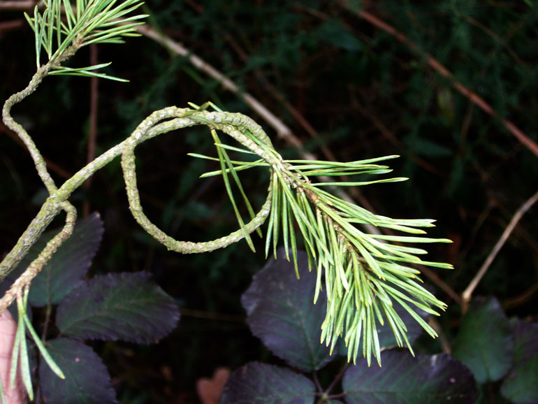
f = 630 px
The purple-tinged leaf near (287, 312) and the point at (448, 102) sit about 29 cm from each other.
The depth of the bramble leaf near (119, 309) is 38 cm.
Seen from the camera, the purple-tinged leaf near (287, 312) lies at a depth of 38 cm.
